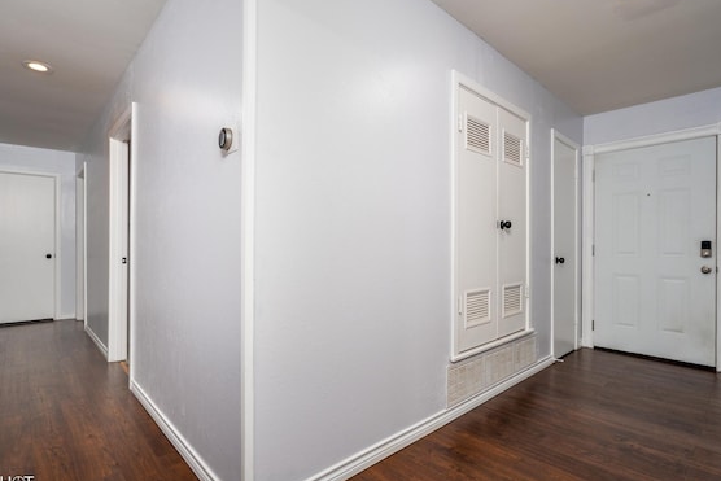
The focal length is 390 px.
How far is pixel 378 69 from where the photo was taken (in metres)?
1.93

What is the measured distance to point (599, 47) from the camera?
2833 mm

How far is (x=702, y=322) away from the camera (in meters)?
3.61

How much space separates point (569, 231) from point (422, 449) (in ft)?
9.41

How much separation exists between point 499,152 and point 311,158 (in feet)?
5.70

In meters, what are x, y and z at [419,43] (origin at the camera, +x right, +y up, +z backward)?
(0.32, 1.10, -2.18)

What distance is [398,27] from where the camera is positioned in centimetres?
205

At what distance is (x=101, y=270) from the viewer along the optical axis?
3.66 m

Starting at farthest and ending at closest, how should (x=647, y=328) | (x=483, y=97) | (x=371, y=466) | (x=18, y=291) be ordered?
(x=18, y=291)
(x=647, y=328)
(x=483, y=97)
(x=371, y=466)

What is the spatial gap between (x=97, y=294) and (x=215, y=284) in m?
3.07

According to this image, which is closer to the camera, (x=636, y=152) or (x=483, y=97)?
(x=483, y=97)

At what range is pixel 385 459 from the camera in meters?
1.92

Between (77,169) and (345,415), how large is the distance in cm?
554

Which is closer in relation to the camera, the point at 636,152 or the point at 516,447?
the point at 516,447

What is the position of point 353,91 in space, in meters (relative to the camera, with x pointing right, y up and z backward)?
(-0.04, 0.69, -1.81)

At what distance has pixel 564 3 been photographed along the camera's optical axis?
7.58 feet

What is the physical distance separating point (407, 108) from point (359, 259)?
891mm

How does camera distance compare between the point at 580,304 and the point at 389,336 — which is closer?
the point at 389,336

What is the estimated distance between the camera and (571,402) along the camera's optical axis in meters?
2.69

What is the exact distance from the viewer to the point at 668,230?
12.3 feet

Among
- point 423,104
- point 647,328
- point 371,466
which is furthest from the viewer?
point 647,328

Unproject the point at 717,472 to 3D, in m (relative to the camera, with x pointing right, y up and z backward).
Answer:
(1.70, -1.11, -1.91)

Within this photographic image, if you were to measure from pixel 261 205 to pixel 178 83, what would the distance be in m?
1.10
